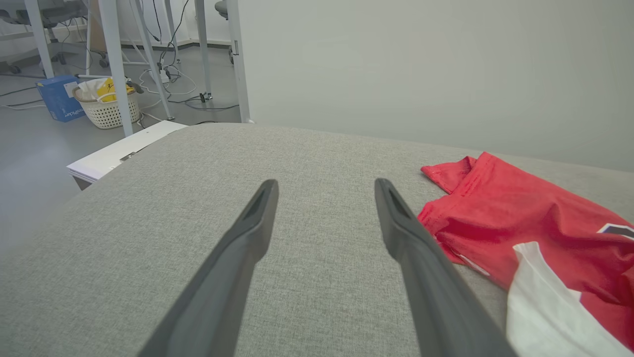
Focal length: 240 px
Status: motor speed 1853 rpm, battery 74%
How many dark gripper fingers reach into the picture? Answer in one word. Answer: Two
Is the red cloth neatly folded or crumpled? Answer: Crumpled
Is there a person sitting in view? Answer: No, nobody is in view
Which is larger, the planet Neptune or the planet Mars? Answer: Neptune
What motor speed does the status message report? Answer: 1853 rpm
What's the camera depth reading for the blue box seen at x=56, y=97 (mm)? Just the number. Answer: 1135
